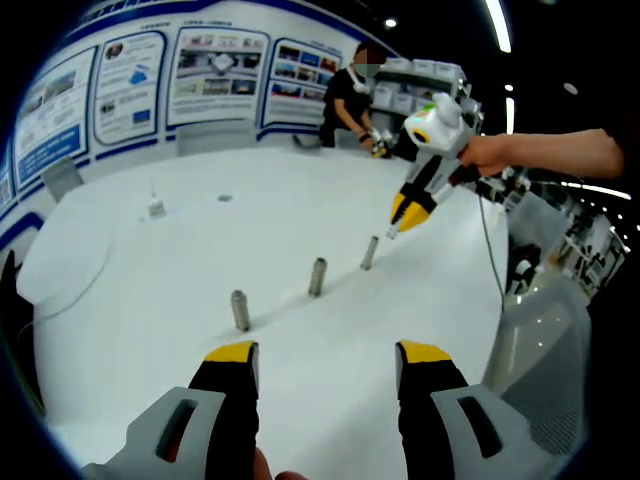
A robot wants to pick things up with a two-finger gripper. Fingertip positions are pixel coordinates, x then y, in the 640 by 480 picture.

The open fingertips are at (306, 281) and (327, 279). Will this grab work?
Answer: Yes

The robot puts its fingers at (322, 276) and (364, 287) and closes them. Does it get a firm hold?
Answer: No

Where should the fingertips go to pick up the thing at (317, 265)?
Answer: [[298, 280], [335, 279]]

